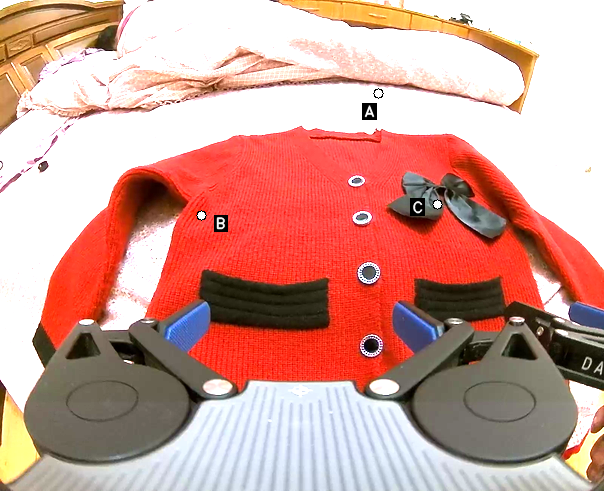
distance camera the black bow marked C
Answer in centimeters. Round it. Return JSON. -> {"answer_cm": 33}
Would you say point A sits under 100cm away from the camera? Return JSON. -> {"answer": true}
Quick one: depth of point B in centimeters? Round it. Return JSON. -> {"answer_cm": 31}
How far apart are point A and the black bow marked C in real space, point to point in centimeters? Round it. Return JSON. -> {"answer_cm": 47}
